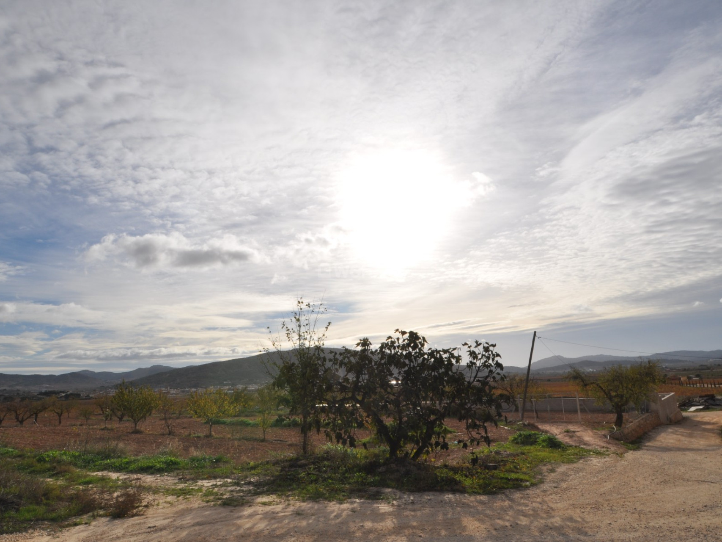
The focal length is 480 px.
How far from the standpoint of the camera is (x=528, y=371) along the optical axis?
28.1 meters

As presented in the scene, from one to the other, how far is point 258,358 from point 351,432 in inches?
154

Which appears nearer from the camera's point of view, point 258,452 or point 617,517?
point 617,517

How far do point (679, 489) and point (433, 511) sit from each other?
17.3 ft

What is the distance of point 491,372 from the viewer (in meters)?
11.9

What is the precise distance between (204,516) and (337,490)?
114 inches

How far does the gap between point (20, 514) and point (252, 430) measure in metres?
20.3

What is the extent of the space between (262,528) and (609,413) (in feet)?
96.5

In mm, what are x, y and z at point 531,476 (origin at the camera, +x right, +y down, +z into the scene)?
(4023, 4866, 11494)

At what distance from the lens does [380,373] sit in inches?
459

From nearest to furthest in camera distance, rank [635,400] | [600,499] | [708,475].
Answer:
[600,499], [708,475], [635,400]

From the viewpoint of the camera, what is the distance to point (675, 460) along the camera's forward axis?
13.5 m

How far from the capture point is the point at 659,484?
10.3 m

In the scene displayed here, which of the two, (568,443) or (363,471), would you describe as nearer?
(363,471)

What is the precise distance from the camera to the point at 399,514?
818 centimetres

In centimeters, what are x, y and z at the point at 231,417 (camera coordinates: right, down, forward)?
(-961, 1087, 3525)

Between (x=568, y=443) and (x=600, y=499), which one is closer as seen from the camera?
(x=600, y=499)

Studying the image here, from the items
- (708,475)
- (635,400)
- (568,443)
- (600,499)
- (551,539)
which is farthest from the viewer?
(635,400)

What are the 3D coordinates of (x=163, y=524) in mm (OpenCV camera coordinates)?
(-3185, 4088, 7653)

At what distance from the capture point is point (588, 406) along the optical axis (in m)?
33.0

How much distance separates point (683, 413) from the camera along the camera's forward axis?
29.2 meters

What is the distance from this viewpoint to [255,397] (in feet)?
97.3

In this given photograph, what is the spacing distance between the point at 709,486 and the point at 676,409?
60.7 ft
